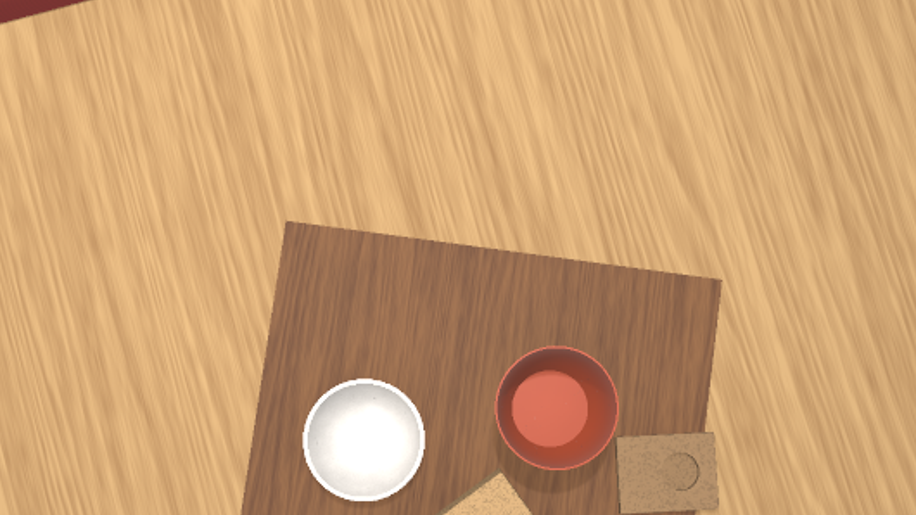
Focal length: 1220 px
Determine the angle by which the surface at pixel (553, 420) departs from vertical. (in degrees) 90°.
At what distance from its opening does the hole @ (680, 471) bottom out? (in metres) 0.008 m.
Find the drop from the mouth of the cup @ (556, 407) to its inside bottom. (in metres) 0.076 m.
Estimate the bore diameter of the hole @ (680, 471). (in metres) 0.028 m.
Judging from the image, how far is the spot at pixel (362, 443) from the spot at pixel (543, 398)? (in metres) 0.139 m.
